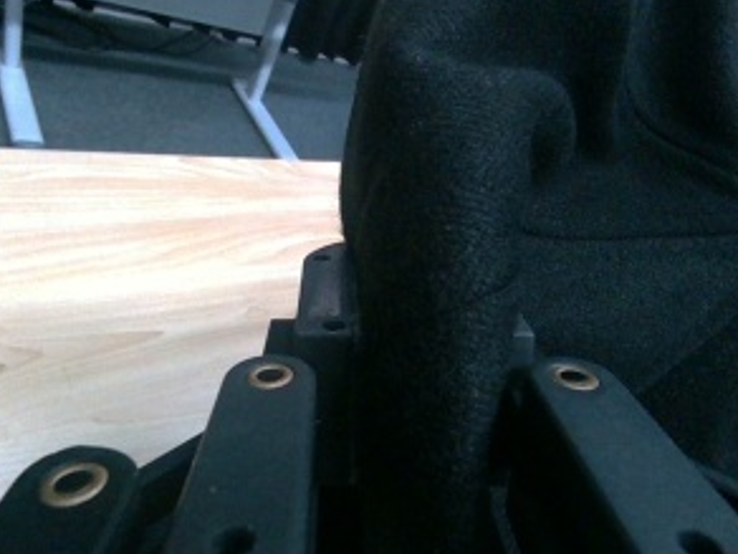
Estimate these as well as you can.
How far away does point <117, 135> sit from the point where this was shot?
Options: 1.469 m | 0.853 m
1.469 m
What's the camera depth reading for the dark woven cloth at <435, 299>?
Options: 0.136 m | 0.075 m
0.075 m
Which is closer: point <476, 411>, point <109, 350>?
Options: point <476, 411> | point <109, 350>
point <476, 411>
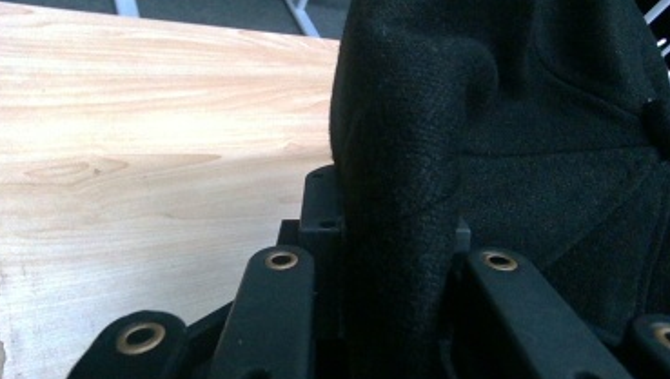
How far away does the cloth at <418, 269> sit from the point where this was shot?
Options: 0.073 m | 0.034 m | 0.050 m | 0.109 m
0.073 m
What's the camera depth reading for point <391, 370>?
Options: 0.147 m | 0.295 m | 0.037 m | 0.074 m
0.074 m
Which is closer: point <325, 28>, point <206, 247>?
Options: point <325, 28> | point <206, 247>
point <206, 247>
